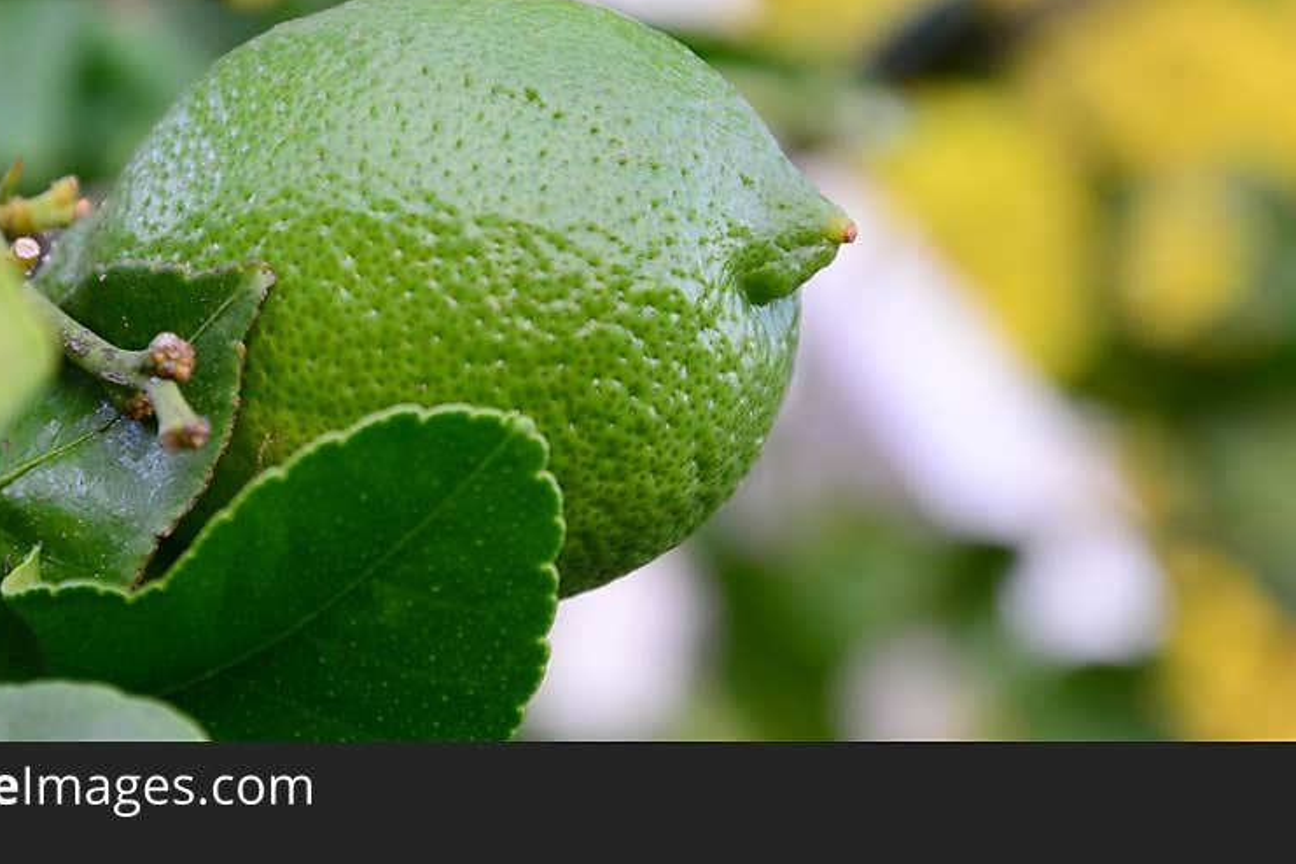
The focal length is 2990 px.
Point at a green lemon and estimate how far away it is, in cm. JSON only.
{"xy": [495, 242], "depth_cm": 25.6}
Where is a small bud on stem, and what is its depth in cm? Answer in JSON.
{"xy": [41, 209], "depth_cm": 28.3}
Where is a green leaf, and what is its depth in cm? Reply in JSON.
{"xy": [338, 595], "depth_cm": 24.7}
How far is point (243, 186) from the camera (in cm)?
26.1
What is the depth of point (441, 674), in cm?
24.9
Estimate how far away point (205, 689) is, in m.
0.251
